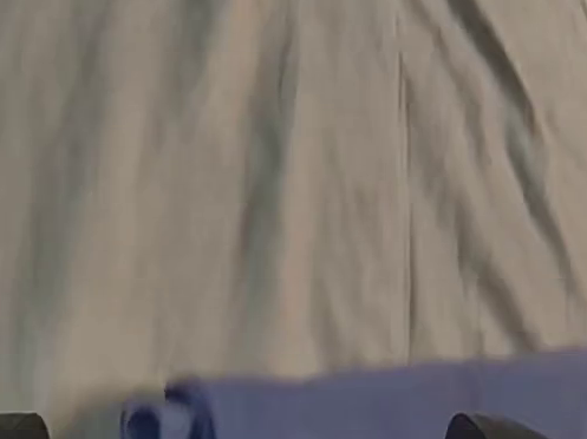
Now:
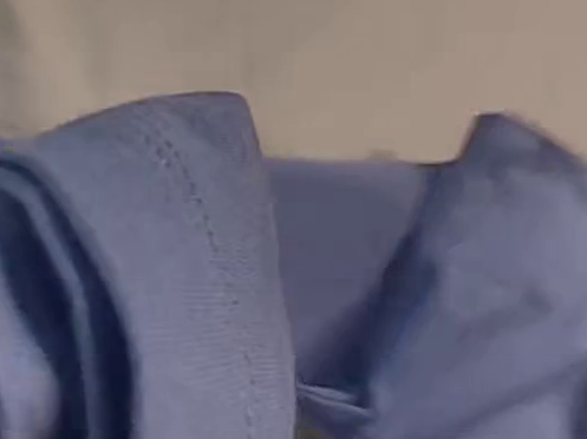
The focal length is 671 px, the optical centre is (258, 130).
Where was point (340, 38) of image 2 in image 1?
out of view
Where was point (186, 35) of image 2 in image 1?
out of view
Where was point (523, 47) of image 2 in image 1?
out of view
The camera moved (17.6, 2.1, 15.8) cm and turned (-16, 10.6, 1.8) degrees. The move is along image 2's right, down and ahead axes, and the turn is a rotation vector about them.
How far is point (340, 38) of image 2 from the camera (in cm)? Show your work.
Match in image 1: out of view, so can't triangulate
Estimated depth: about 27.5 cm
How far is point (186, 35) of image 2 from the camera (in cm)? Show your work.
Match in image 1: out of view, so can't triangulate
Estimated depth: about 22.3 cm
